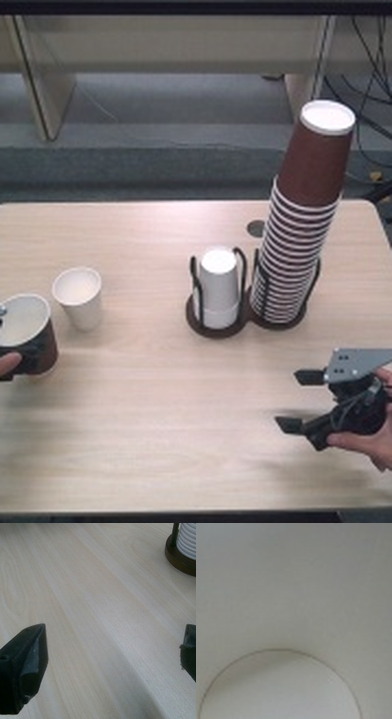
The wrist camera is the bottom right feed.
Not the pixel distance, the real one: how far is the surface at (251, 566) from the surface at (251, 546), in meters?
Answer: 0.009 meters
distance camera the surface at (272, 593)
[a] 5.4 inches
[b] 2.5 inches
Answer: a
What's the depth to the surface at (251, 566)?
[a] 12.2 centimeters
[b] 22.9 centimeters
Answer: a
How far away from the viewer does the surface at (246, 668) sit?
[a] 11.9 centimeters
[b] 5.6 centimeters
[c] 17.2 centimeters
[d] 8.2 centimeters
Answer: c
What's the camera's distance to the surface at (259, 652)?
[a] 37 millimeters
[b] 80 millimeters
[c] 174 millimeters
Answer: c
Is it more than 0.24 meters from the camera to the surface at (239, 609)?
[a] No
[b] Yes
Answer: a
